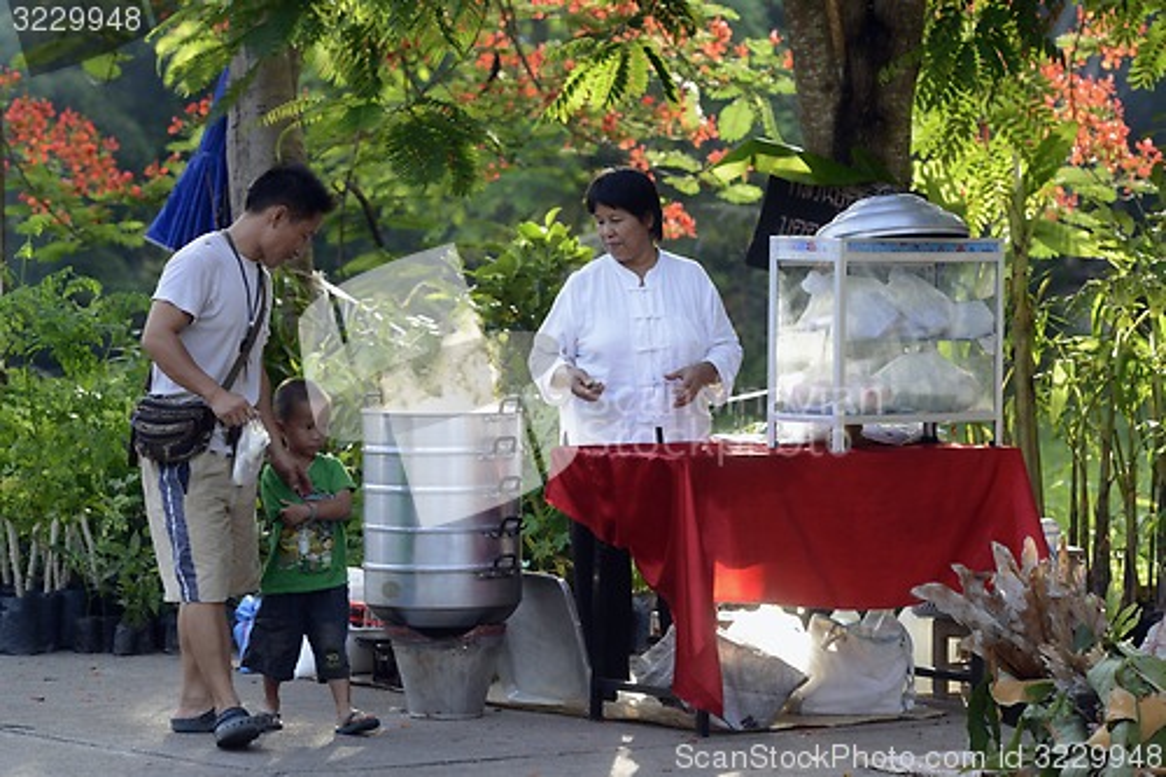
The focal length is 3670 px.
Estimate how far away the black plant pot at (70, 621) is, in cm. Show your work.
Endpoints: (72, 588), (72, 649)
Physical span ≈ 27.0 cm
Span in the image = 649 - 588 = 61 px
Distance from the camera = focal length · physical span / span in the image = 3670 · 27.0 / 61 = 1624.4 cm
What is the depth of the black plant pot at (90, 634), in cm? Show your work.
Endpoints: (88, 615), (88, 653)
Physical span ≈ 16.4 cm
Span in the image = 653 - 615 = 38 px
Distance from the camera = focal length · physical span / span in the image = 3670 · 16.4 / 38 = 1583.9 cm
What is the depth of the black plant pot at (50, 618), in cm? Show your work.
Endpoints: (52, 592), (50, 652)
Physical span ≈ 26.2 cm
Span in the image = √((52 - 50)² + (652 - 592)²) = 60 px
Distance from the camera = focal length · physical span / span in the image = 3670 · 26.2 / 60 = 1602.6 cm
